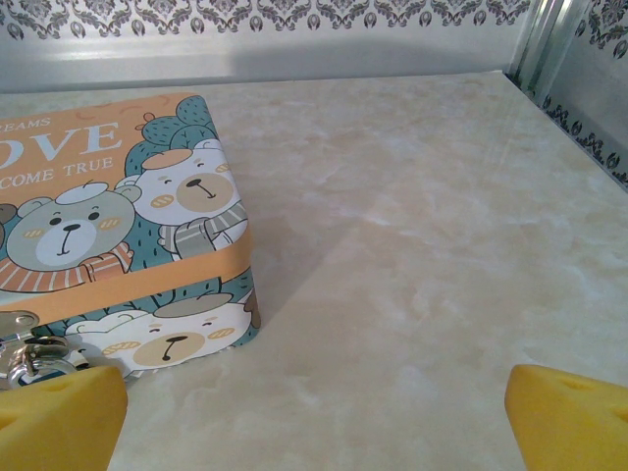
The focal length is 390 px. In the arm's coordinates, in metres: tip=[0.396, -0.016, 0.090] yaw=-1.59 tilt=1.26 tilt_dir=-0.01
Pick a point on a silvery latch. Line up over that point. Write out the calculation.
Silvery latch: pixel (20, 345)
Spot straight below the gripper: below the image
Error right in the image ≈ -0.105 m
Error up in the image ≈ 0.028 m
Image right, in the arm's axes = (cos(yaw), sin(yaw)) = (cos(-1.59), sin(-1.59)) = (-0.019, -1.000)
Image up, in the arm's axes = (-sin(yaw), cos(yaw)) = (1.000, -0.019)
Move = error right * image right + error up * image up = -0.105 * (-0.019, -1.000) + 0.028 * (1.000, -0.019) = (0.030, 0.104) m
New position = tip + move = (0.396, -0.016) + (0.030, 0.104) = (0.426, 0.088) m
Length of the move = sqrt(0.030^2 + 0.104^2) = 0.108 m
Lined up before moving (within 0.02 m)? 0.108 >= 0.02, so no
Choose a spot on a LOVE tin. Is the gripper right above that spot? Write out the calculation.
LOVE tin: pixel (118, 196)
Spot straight below the gripper: below the image
Error right in the image ≈ -0.079 m
Error up in the image ≈ 0.081 m
Image right, in the arm's axes = (cos(yaw), sin(yaw)) = (cos(-1.59), sin(-1.59)) = (-0.019, -1.000)
Image up, in the arm's axes = (-sin(yaw), cos(yaw)) = (1.000, -0.019)
Move = error right * image right + error up * image up = -0.079 * (-0.019, -1.000) + 0.081 * (1.000, -0.019) = (0.083, 0.077) m
New position = tip + move = (0.396, -0.016) + (0.083, 0.077) = (0.479, 0.061) m
Length of the move = sqrt(0.083^2 + 0.077^2) = 0.113 m
Lined up (within 0.02 m)? 0.113 >= 0.02, so no
